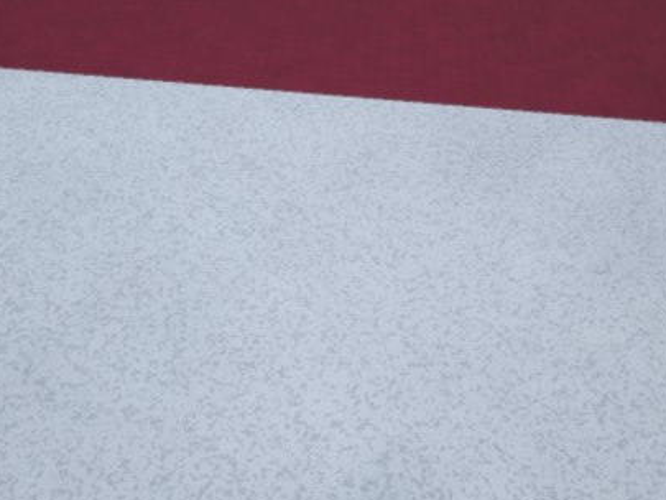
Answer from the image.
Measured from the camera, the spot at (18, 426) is 23.8 cm away.
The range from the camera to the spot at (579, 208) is 31.8 cm.
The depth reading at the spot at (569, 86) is 177.4 cm.
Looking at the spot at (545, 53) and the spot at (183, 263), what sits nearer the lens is the spot at (183, 263).
